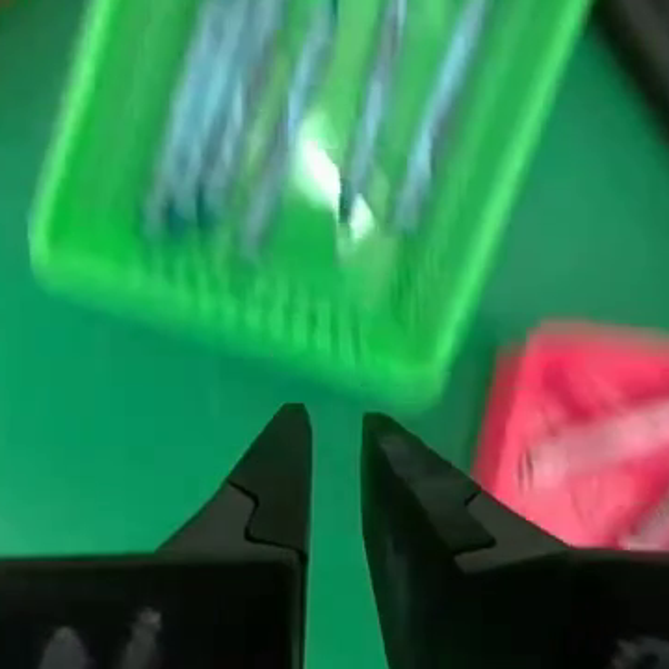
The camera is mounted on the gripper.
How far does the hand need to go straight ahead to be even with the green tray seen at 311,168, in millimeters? 108 mm
